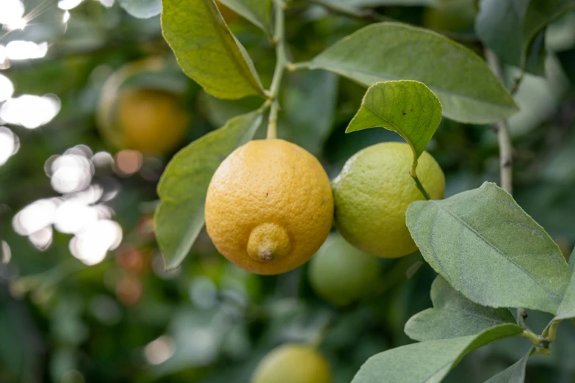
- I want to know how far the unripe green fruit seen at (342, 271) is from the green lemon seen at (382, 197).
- 7.4 inches
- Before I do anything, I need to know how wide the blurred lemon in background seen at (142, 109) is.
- 2.6 inches
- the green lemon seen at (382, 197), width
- 2.1 inches
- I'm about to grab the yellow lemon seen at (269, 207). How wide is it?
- 2.4 inches
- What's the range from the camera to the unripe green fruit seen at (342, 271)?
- 22.4 inches
